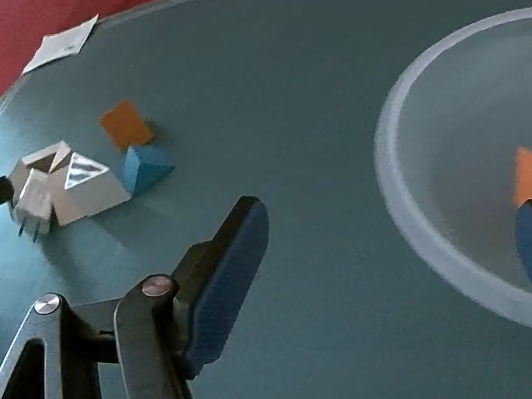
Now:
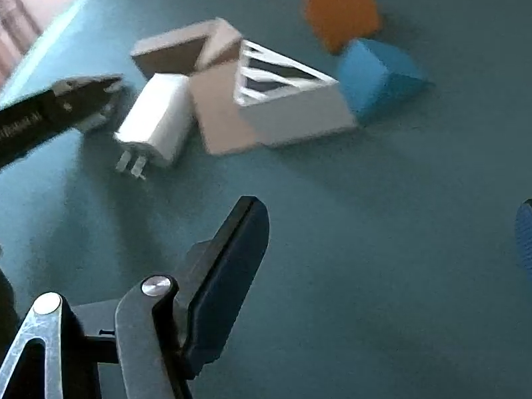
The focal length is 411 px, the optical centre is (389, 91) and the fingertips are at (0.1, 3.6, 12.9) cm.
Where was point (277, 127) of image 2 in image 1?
[88, 202]
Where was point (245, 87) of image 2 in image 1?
[69, 179]
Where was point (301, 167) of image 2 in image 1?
[106, 226]
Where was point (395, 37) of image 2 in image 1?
[160, 141]
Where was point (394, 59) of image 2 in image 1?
[147, 154]
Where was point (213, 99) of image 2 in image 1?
[56, 189]
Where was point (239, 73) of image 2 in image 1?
[68, 172]
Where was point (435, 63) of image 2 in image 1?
[179, 153]
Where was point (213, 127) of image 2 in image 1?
[59, 207]
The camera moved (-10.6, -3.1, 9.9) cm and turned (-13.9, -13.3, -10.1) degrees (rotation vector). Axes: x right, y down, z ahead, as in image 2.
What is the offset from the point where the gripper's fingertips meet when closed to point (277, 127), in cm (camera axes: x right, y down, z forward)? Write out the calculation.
Match in image 1: (88, 202)
Lens distortion: too large to triangulate
Depth: about 16.7 cm
Right of the camera: about -4.7 cm
Down from the camera: about 1.5 cm
From the fingertips = (right, down, depth) - fingertips = (-4.7, 1.5, 16.7) - (0.1, 3.6, 12.9) = (-4.8, -2.1, 3.8) cm
Between the fingers? no
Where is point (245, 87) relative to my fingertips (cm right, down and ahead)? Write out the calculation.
Match in image 1: (69, 179)
Lens distortion: too large to triangulate
Depth: about 15.9 cm
Right of the camera: about -5.8 cm
Down from the camera: about -0.2 cm
From the fingertips = (right, down, depth) - fingertips = (-5.8, -0.2, 15.9) - (0.1, 3.6, 12.9) = (-5.9, -3.8, 3.0) cm
Between the fingers? no
